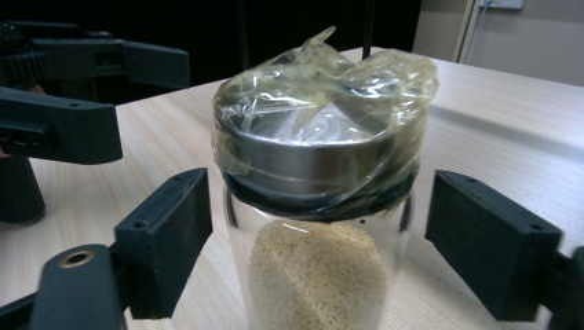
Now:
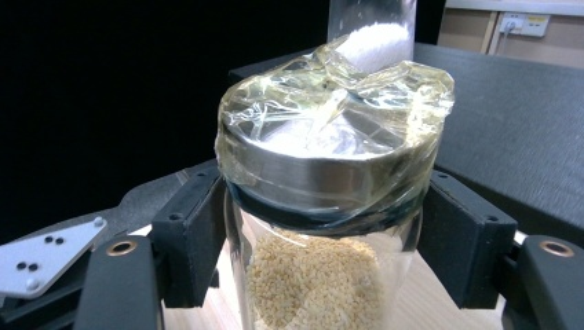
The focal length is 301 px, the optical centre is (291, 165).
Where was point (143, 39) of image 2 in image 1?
out of view
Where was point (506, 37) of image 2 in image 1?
[485, 12]
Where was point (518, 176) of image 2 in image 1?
out of view
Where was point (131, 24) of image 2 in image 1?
out of view
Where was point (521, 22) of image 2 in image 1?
out of view
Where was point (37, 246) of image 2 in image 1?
out of view
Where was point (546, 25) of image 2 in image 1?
out of view
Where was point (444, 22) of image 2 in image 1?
[425, 0]
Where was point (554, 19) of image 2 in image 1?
out of view
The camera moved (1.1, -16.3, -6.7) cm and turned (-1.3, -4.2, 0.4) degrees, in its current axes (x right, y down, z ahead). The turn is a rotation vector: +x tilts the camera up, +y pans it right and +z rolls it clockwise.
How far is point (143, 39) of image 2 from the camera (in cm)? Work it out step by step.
In image 1: out of view, so can't triangulate
Depth: about 106.2 cm
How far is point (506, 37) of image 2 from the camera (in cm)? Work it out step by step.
In image 1: (485, 12)
Lens distortion: small
Corrected for the turn = (485, 12) rotated by (1.3, 4.2, -0.4) degrees = (519, -7)
Parallax in y = -7 - 37 = -44 px
Pixels from centre = -7 - 165 = -172 px
Depth = (focal length * move down - pixels from centre * move ahead) / parallax = (301 * (-16.3) - (-172) * (-6.7)) / (-44) = (-4906.3 - 1152.4) / (-44) = -6058.7 / (-44) = 137.7 cm
